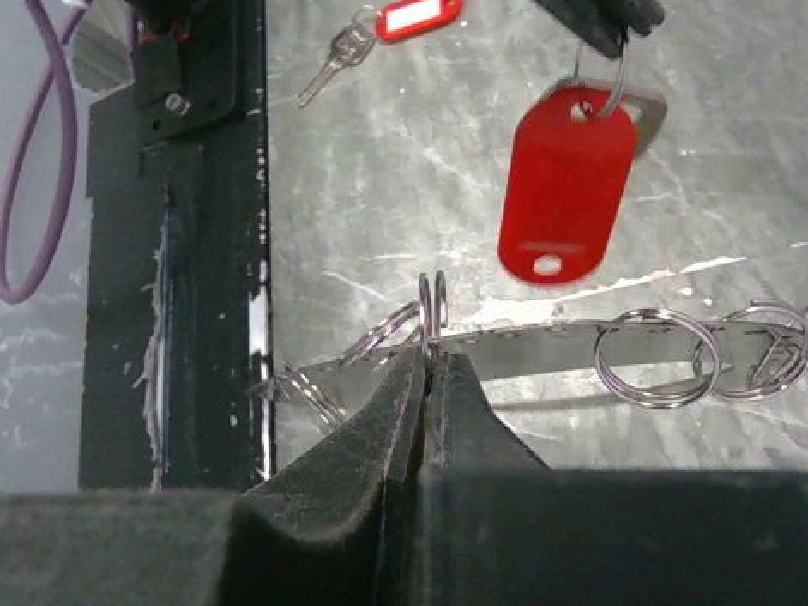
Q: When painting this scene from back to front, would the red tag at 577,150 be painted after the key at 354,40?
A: Yes
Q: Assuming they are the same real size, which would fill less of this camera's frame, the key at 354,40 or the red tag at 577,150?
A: The key
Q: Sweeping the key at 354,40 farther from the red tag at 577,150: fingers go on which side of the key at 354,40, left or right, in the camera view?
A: Right
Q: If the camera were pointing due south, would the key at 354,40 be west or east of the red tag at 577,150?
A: East
